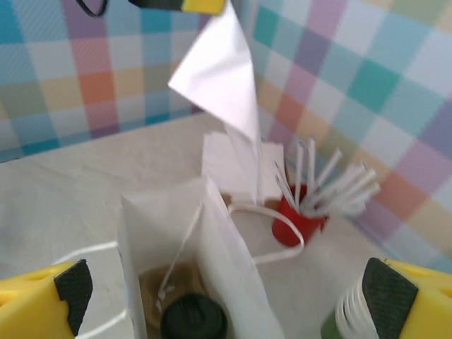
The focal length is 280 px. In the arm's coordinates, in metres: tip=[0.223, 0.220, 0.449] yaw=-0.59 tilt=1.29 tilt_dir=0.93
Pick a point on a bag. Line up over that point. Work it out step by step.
Bag: pixel (219, 261)
Where the gripper would land: below the picture
Offset right in the picture ≈ 0.041 m
Offset up in the picture ≈ 0.156 m
Picture right, in the arm's axes = (cos(yaw), sin(yaw)) = (cos(-0.59), sin(-0.59)) = (0.831, -0.556)
Picture up, in the arm's axes = (-sin(yaw), cos(yaw)) = (0.556, 0.831)
Move = offset right * picture right + offset up * picture up = 0.041 * (0.831, -0.556) + 0.156 * (0.556, 0.831) = (0.121, 0.107) m
New position = tip + move = (0.223, 0.220) + (0.121, 0.107) = (0.344, 0.327) m
Distance to move = sqrt(0.121^2 + 0.107^2) = 0.162 m
Lined up before moving (within 0.02 m)? 0.162 >= 0.02, so no
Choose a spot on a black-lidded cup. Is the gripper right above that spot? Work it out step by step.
Black-lidded cup: pixel (195, 318)
Where the gripper would land: below the picture
Offset right in the picture ≈ 0.016 m
Offset up in the picture ≈ 0.090 m
Picture right, in the arm's axes = (cos(yaw), sin(yaw)) = (cos(-0.59), sin(-0.59)) = (0.831, -0.556)
Picture up, in the arm's axes = (-sin(yaw), cos(yaw)) = (0.556, 0.831)
Move = offset right * picture right + offset up * picture up = 0.016 * (0.831, -0.556) + 0.090 * (0.556, 0.831) = (0.063, 0.066) m
New position = tip + move = (0.223, 0.220) + (0.063, 0.066) = (0.286, 0.286) m
Distance to move = sqrt(0.063^2 + 0.066^2) = 0.091 m
Lined up (within 0.02 m)? 0.091 >= 0.02, so no
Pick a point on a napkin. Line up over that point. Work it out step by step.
Napkin: pixel (220, 81)
Where the gripper would land: below the picture
Offset right in the picture ≈ 0.001 m
Offset up in the picture ≈ 0.204 m
Picture right, in the arm's axes = (cos(yaw), sin(yaw)) = (cos(-0.59), sin(-0.59)) = (0.831, -0.556)
Picture up, in the arm's axes = (-sin(yaw), cos(yaw)) = (0.556, 0.831)
Move = offset right * picture right + offset up * picture up = 0.001 * (0.831, -0.556) + 0.204 * (0.556, 0.831) = (0.114, 0.169) m
New position = tip + move = (0.223, 0.220) + (0.114, 0.169) = (0.337, 0.389) m
Distance to move = sqrt(0.114^2 + 0.169^2) = 0.204 m
Lined up before moving (within 0.02 m)? 0.204 >= 0.02, so no
